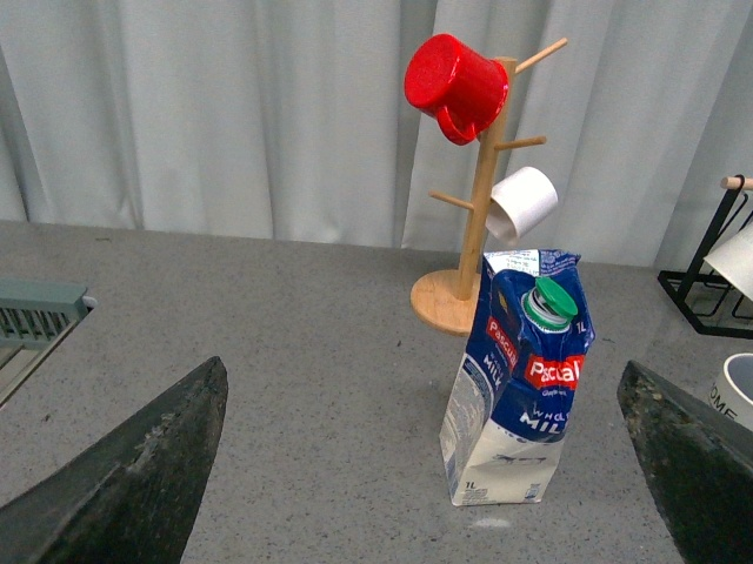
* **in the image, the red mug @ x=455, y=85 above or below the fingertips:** above
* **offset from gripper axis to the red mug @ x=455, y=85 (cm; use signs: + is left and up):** -5.8, 1.9
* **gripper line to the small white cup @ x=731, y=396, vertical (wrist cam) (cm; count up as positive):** -18.8
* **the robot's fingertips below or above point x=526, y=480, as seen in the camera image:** above
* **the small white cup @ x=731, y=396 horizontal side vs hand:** right
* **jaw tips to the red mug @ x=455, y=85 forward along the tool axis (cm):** 34.6
